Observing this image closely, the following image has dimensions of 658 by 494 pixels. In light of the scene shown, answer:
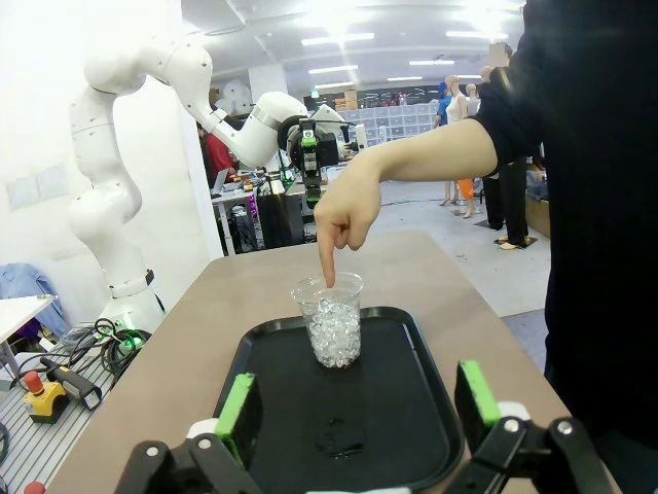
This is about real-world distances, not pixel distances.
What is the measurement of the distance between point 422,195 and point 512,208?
2.509 meters

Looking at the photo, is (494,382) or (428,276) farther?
(428,276)

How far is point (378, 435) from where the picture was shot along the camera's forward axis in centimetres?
33.2

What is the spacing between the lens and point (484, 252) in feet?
10.200

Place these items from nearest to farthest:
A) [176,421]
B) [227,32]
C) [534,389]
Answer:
[534,389], [176,421], [227,32]

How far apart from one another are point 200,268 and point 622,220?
6.272 ft

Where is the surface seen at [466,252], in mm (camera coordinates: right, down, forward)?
(1285, -55, 3189)

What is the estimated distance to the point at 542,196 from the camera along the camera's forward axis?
314.8 centimetres

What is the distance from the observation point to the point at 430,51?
504.7 cm

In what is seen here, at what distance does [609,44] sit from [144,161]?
6.283 ft

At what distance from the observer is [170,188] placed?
1785mm

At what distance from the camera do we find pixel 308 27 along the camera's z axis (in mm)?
4159

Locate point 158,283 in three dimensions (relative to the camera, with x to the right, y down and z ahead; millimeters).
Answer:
(-910, 137, 1952)

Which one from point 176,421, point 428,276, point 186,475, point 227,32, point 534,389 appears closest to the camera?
point 186,475

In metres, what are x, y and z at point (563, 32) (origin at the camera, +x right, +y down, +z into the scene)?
(0.270, -0.252, 0.300)

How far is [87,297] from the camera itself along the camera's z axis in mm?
2104

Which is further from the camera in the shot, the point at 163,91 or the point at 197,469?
the point at 163,91

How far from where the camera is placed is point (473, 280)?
8.691 feet

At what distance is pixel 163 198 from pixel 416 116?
15.074ft

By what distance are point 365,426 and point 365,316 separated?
225mm

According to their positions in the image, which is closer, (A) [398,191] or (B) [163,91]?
(B) [163,91]

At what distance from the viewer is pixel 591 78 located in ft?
0.922

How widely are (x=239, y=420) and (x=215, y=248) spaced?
202.3 cm
